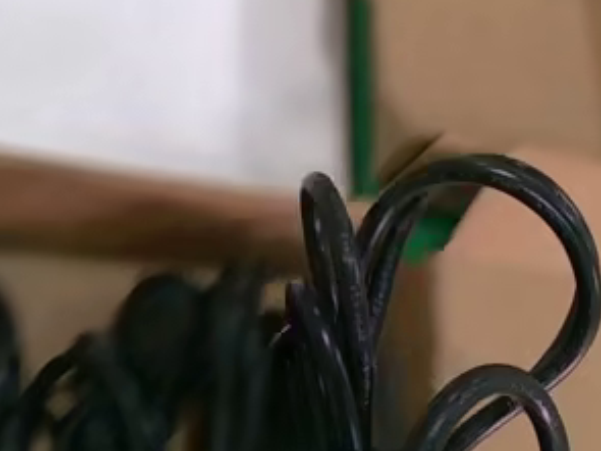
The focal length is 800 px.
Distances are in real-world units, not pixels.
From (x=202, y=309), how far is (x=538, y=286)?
0.136 metres

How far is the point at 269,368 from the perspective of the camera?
276 mm

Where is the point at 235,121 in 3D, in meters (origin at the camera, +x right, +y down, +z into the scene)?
(-0.030, -0.048, 0.363)

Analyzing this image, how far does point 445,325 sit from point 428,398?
2.8 centimetres

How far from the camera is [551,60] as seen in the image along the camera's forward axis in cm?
44.5

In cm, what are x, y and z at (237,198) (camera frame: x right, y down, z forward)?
(-2.2, -1.0, 28.3)

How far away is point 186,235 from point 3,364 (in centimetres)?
7.9

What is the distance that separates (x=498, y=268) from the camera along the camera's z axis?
31.8 centimetres

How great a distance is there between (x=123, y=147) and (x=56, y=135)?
28 mm

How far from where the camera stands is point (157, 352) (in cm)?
27.5

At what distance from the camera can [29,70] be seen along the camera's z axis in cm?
33.6

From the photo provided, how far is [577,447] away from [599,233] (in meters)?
0.088

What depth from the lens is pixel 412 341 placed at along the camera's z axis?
1.010ft

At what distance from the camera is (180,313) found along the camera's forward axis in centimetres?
28.4

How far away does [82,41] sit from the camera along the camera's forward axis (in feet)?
1.147

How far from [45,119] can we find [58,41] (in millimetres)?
39

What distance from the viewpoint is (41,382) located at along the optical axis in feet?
0.913

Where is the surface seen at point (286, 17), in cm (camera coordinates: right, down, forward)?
(-0.7, -10.4, 39.4)
